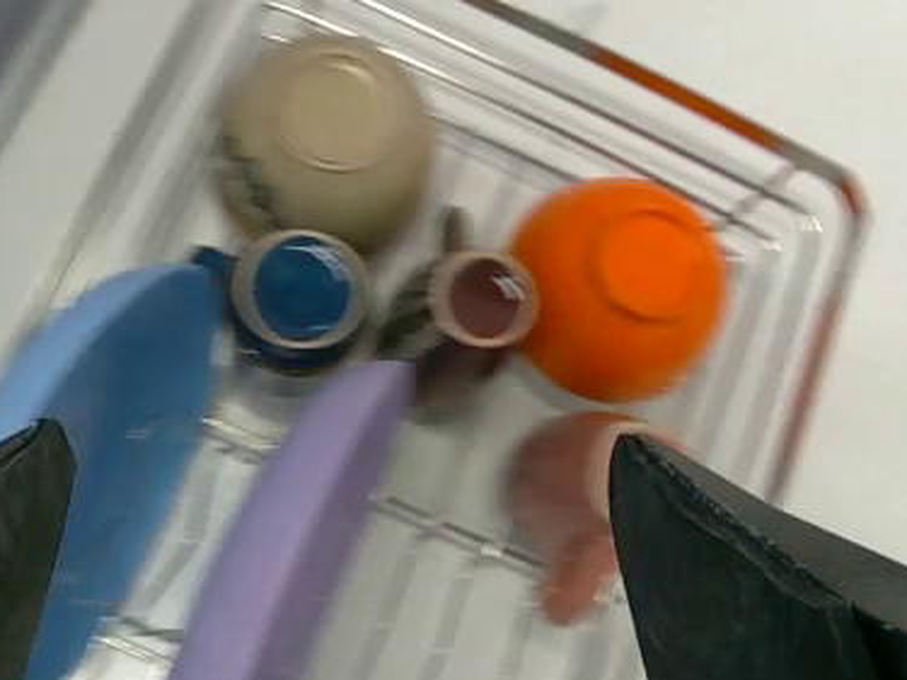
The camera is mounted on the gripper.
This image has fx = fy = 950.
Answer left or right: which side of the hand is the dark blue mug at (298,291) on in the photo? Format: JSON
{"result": "left"}
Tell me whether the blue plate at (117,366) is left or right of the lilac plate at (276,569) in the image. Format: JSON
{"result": "left"}
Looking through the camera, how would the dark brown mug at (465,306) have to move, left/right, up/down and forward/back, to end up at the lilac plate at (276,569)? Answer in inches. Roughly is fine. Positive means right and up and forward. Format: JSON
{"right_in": -3, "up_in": -3, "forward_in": -5}
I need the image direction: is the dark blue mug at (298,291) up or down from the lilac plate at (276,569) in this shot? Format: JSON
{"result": "up"}
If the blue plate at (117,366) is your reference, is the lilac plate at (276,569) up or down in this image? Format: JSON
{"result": "down"}
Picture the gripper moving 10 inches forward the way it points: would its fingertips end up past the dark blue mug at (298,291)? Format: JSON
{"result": true}
